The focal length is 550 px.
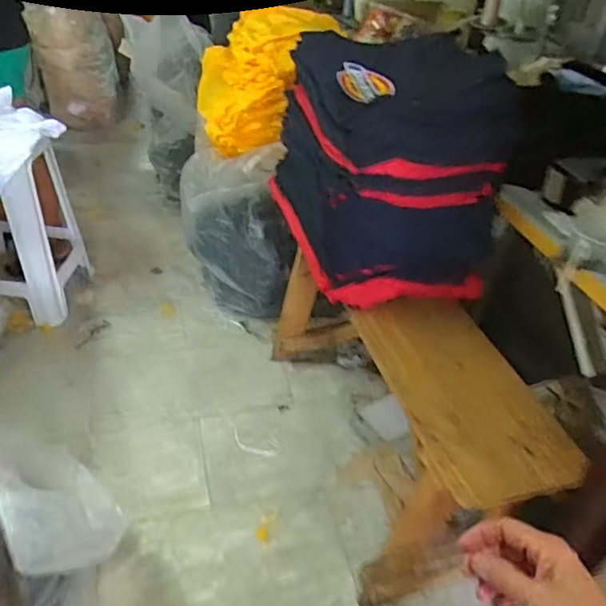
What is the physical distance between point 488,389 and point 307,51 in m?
0.935

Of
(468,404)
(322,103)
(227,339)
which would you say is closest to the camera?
(468,404)

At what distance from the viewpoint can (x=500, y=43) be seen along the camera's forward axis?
5.692 feet

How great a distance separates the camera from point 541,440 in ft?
3.336

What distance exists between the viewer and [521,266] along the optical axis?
1.636 metres

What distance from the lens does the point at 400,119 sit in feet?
3.910

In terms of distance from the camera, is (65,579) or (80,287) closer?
(65,579)

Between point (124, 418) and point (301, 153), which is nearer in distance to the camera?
point (301, 153)

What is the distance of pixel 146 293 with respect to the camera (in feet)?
6.659

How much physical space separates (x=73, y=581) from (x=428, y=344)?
2.939 ft

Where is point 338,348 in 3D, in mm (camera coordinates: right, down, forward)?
(117, 149, 1828)

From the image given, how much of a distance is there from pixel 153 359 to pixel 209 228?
1.560 ft

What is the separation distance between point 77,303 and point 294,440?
3.168ft

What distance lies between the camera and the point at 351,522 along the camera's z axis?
1.446 metres

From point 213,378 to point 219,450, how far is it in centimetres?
27.4

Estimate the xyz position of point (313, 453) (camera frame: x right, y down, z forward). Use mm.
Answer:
(31, 429, 1575)

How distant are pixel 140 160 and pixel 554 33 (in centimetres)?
187.5

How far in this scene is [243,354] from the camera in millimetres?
1818

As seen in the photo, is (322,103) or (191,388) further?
(191,388)

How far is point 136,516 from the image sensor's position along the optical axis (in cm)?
134.7

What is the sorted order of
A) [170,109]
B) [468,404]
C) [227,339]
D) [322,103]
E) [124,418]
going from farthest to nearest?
1. [170,109]
2. [227,339]
3. [124,418]
4. [322,103]
5. [468,404]

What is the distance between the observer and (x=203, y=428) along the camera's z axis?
1583 mm

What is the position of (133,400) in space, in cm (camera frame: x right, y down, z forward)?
(-50.2, 28.9, 163.5)
